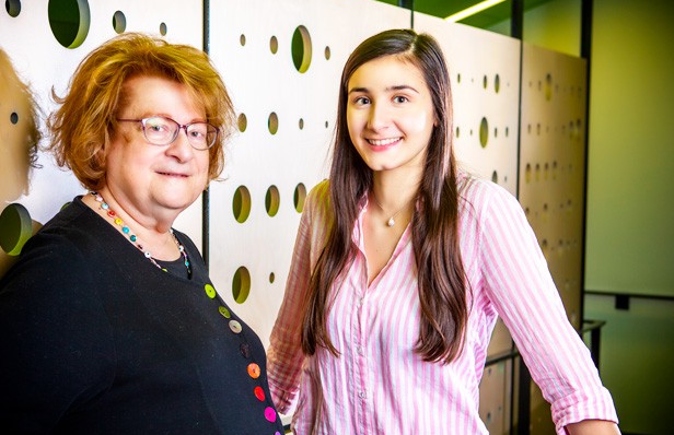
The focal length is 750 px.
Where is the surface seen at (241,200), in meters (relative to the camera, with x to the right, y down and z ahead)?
(-0.31, -0.05, 2.42)

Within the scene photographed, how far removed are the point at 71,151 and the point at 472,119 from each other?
8.29ft

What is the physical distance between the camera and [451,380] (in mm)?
1587

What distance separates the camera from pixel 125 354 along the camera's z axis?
1233 millimetres

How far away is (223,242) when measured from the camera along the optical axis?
2.33m

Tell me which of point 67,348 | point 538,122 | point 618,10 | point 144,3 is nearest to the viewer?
point 67,348

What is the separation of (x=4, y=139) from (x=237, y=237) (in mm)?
913

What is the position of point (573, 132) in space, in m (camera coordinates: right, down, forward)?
(1.54, -0.55, 4.89)

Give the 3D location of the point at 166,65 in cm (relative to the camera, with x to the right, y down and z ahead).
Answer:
(-33, -30, 146)

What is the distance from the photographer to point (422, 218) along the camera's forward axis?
163 cm

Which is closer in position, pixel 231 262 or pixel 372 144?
pixel 372 144

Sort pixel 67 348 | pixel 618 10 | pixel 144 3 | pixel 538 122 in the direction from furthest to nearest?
pixel 618 10 → pixel 538 122 → pixel 144 3 → pixel 67 348

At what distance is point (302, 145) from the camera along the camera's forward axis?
8.62 feet

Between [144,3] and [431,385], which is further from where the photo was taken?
[144,3]

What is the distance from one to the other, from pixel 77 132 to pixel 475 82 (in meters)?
2.57

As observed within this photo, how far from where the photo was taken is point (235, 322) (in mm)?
1558

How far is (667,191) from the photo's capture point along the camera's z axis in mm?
6266

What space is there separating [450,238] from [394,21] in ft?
5.47

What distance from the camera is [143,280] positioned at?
1.35m

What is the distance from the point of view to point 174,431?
1292 mm

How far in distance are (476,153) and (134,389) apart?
2.74 meters

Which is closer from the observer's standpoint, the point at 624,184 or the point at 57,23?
the point at 57,23

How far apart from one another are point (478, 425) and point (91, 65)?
1.10 metres
